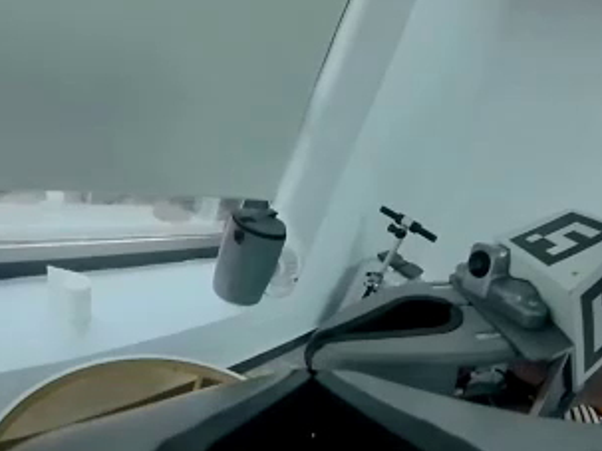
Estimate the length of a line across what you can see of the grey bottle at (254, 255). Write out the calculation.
Physical size ≈ 18.1 cm
Edges: (221, 247), (277, 261)
Size in pixels = √((277 − 221)² + (261 − 247)²) = 58 px
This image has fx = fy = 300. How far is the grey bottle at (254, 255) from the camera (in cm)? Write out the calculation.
Depth = focal length × physical size / size in pixels = 300 × 18.1 / 58 = 93.6 cm
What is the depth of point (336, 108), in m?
0.957
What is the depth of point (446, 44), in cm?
103.5
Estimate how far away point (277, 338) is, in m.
1.228
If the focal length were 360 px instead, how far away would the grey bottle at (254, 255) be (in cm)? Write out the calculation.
Depth = focal length × physical size / size in pixels = 360 × 18.1 / 58 = 112.3 cm
